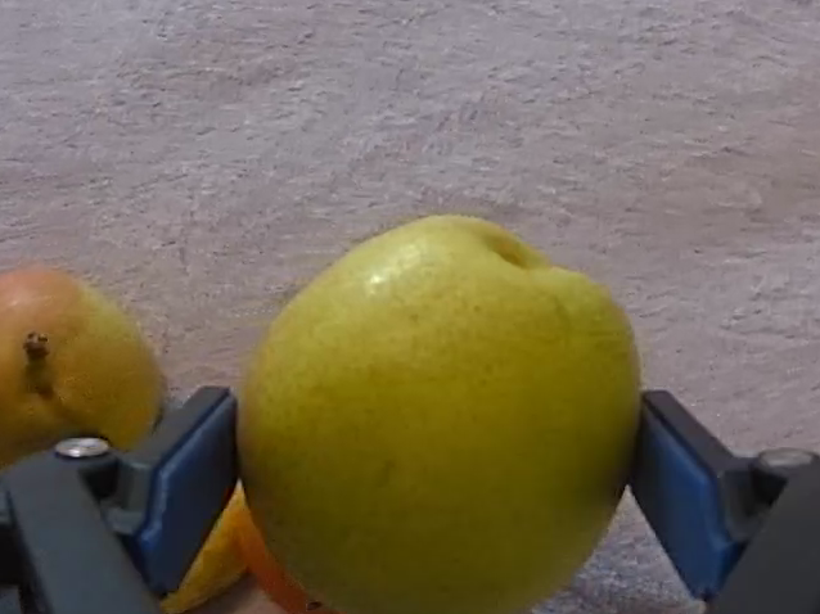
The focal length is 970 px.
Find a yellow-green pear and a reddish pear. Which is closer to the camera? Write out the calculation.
Yellow-green pear: pixel (436, 420), depth ≈ 11.3 cm
Reddish pear: pixel (32, 369), depth ≈ 20.2 cm
Compare the depths: 11.3 < 20.2
Closer to the camera: yellow-green pear
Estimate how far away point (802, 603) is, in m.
0.067
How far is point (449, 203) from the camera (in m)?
0.262
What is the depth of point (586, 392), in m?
0.118
